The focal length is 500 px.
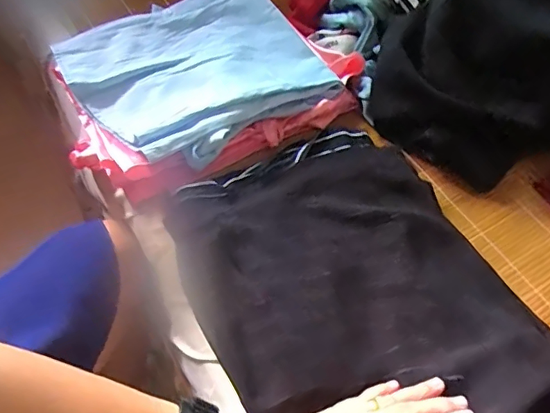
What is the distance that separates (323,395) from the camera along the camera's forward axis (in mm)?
394

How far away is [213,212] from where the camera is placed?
48.1 cm

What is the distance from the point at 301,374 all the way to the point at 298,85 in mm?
314

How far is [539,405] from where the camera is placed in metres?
0.363

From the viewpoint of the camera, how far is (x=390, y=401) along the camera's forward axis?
0.371m

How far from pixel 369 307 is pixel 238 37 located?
36.9cm

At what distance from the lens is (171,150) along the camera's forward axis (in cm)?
49.6

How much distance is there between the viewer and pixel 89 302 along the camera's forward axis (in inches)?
20.29

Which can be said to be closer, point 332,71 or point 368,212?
point 368,212

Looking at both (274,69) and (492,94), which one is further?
(274,69)

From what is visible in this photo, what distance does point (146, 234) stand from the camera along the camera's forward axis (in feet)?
1.740

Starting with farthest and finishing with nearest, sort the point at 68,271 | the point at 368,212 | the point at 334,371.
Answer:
the point at 68,271 > the point at 368,212 > the point at 334,371

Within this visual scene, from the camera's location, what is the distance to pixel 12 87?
1006 millimetres

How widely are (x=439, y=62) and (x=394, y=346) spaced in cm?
30.1

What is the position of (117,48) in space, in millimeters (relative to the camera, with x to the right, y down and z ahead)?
(-188, -189, 592)

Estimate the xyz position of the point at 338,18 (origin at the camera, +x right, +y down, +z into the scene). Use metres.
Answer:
(0.082, -0.244, 0.642)

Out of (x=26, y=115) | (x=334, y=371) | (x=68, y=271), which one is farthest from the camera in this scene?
(x=26, y=115)

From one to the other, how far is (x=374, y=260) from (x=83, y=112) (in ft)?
1.197

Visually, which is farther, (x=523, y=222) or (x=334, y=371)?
(x=523, y=222)

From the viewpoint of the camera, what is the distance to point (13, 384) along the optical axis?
26.7cm

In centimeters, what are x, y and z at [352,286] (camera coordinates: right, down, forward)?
(6.7, 6.9, 43.3)

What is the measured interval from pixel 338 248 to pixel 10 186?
44.42 inches

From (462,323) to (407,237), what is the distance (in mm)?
87
